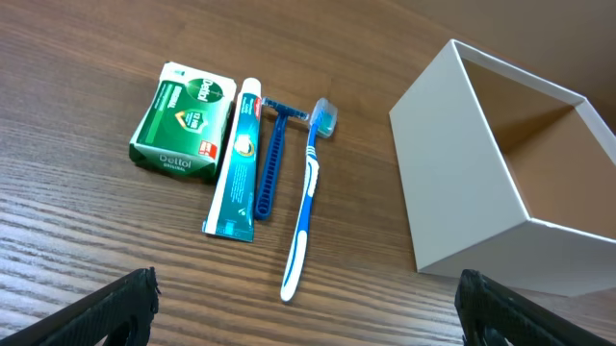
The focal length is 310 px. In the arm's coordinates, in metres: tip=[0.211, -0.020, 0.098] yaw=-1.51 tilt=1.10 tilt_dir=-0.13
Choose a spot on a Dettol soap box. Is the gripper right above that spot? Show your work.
Dettol soap box: pixel (176, 140)
Going straight down, the gripper lands at: (236, 334)
Gap right in the picture ≈ -0.061 m
Gap up in the picture ≈ 0.108 m
Picture right, in the arm's axes = (cos(yaw), sin(yaw)) = (cos(-1.51), sin(-1.51)) = (0.061, -0.998)
Picture up, in the arm's axes = (-sin(yaw), cos(yaw)) = (0.998, 0.061)
Move = gap right * picture right + gap up * picture up = -0.061 * (0.061, -0.998) + 0.108 * (0.998, 0.061) = (0.104, 0.067) m
New position = tip + move = (0.211, -0.020) + (0.104, 0.067) = (0.315, 0.047) m
Distance to move = sqrt(0.104^2 + 0.067^2) = 0.124 m
Lined up (within 0.02 m)? 0.124 >= 0.02, so no
